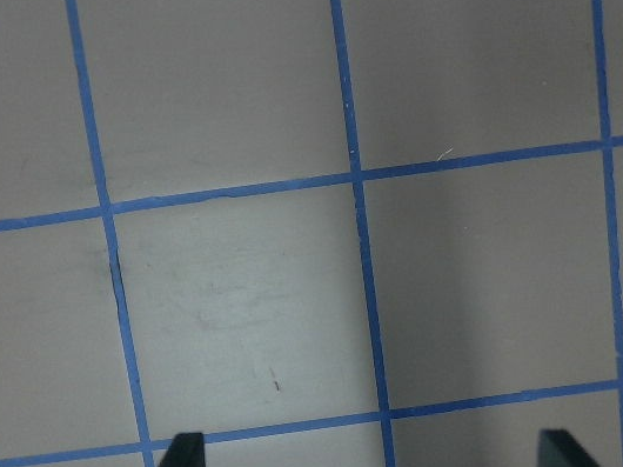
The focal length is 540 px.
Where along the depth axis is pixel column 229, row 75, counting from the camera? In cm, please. 51
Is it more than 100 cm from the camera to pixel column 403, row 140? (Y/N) N
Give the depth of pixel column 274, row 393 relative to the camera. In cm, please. 54
